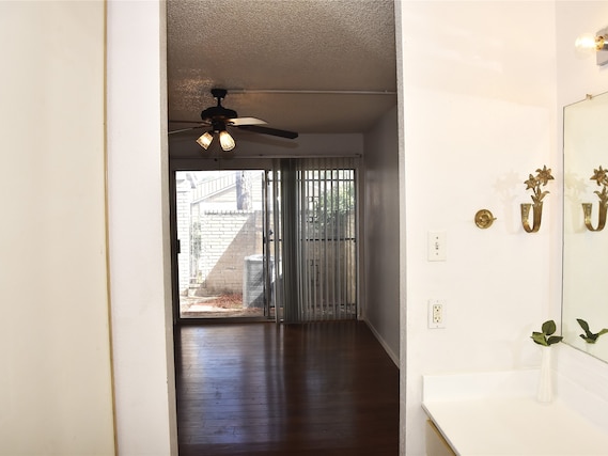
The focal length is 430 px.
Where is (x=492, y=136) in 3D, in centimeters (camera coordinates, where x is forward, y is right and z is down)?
(154, 68, -33)

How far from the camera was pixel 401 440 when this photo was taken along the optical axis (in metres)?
1.58

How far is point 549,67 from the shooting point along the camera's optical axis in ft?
5.09

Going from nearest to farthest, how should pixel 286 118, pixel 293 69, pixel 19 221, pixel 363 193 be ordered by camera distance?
pixel 19 221, pixel 293 69, pixel 286 118, pixel 363 193

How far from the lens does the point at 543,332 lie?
4.94ft

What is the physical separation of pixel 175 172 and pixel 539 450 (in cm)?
534

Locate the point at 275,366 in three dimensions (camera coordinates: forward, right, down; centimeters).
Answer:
(407, -27, 131)

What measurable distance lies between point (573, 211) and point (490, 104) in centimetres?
48

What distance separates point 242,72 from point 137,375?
2.38 m

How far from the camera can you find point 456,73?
4.98 feet

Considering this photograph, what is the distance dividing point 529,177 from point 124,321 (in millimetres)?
1454

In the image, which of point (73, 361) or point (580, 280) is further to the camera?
point (580, 280)

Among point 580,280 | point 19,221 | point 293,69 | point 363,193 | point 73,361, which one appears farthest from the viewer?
point 363,193

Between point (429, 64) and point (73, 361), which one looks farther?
point (429, 64)

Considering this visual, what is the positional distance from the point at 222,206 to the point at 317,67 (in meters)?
3.15

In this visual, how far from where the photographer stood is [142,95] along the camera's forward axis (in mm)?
1373

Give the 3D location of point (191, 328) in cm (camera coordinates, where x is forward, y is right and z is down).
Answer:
(566, -146, 131)

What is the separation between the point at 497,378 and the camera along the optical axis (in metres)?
1.55

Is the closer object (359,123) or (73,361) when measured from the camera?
(73,361)

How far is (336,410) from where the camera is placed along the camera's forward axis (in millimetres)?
3121

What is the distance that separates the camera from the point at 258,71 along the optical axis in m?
3.14

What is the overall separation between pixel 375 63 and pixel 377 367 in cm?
265

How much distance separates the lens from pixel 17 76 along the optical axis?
3.22ft
